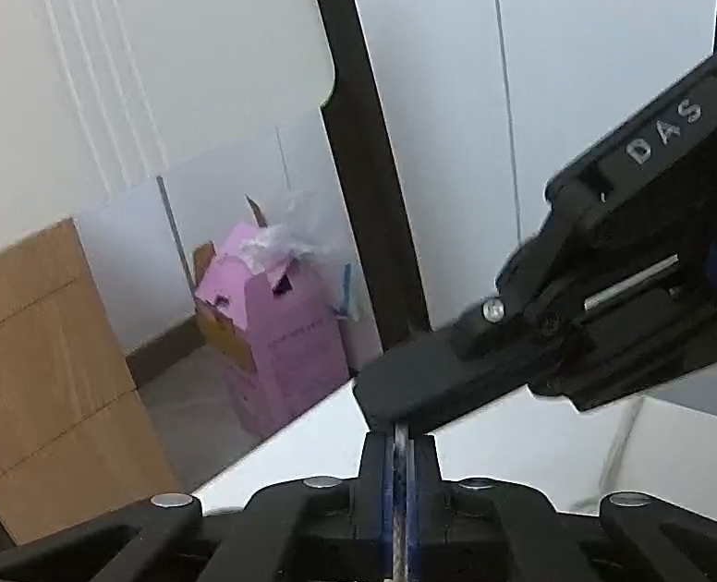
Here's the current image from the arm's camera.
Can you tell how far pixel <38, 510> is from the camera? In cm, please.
It's roughly 66.4 centimeters from the lens.
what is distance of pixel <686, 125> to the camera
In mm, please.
Roughly 139 millimeters.
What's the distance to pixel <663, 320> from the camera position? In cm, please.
Roughly 19.1 centimeters from the viewpoint.
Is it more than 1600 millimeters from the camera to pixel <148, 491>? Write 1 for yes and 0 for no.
0
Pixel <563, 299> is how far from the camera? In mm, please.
Maybe 160 millimeters.
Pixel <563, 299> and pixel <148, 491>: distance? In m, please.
Around 0.718 meters, point to point.
